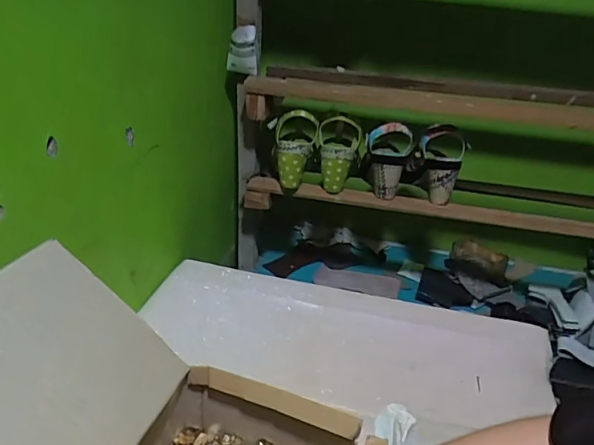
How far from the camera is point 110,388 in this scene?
43.1 cm

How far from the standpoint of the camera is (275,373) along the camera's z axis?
0.66 m

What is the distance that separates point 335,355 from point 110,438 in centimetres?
35.7

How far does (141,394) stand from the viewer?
445 mm

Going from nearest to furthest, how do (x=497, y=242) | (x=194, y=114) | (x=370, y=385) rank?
(x=370, y=385), (x=194, y=114), (x=497, y=242)

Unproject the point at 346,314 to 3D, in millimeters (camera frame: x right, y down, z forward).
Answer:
(77, 144, 757)

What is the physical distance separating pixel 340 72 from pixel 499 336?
0.55 metres

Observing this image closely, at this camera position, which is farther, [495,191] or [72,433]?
[495,191]

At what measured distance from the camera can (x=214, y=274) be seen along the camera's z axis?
2.674ft

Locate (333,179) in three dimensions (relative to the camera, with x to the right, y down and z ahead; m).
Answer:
(0.066, -0.078, 0.881)

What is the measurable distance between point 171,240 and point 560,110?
2.608 feet

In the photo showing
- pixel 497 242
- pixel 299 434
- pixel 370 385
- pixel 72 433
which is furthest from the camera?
pixel 497 242

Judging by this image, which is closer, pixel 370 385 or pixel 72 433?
pixel 72 433

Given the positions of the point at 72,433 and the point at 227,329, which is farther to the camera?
the point at 227,329

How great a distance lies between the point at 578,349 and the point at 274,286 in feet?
1.90

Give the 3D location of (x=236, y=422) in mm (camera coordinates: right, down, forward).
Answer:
(-65, 214, 519)

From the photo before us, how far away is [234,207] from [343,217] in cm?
31.6

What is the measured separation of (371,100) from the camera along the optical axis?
815mm

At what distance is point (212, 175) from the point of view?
1.00m

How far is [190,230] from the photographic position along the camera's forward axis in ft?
3.43

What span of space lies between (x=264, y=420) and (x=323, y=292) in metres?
0.32

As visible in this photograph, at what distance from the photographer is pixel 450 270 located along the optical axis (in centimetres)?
109.8

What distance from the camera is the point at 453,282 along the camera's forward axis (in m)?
1.07
